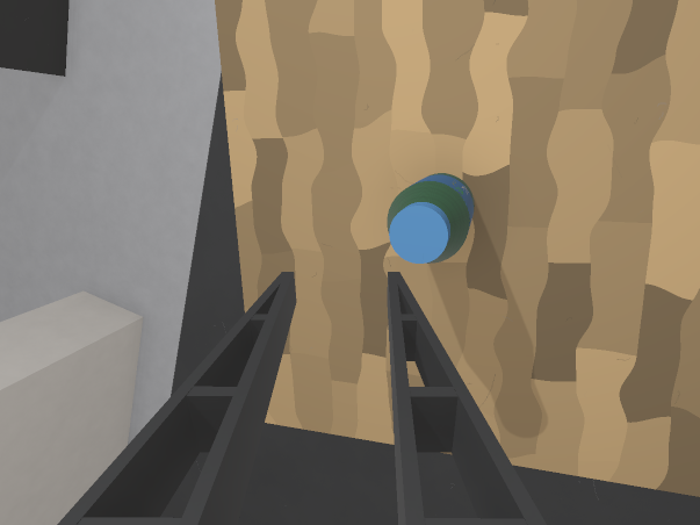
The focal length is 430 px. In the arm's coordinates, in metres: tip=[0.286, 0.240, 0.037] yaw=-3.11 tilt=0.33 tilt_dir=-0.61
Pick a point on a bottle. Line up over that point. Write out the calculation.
Bottle: pixel (431, 218)
Spot straight below the gripper: (398, 231)
Gap right in the image ≈ 0.016 m
Gap up in the image ≈ 0.006 m
Image right, in the arm's axes = (cos(yaw), sin(yaw)) = (cos(-3.11), sin(-3.11)) = (-1.000, -0.032)
Image up, in the arm's axes = (-sin(yaw), cos(yaw)) = (0.032, -1.000)
Move = gap right × image right + gap up × image up = 0.016 × (-1.000, -0.032) + 0.006 × (0.032, -1.000) = (-0.016, -0.007) m
Goal = tip + move = (0.286, 0.240) + (-0.016, -0.007) = (0.270, 0.233) m
Length of the move = √((-0.016)² + (-0.007)²) = 0.017 m
Already lined up (within 0.02 m)? 0.017 < 0.02, so yes
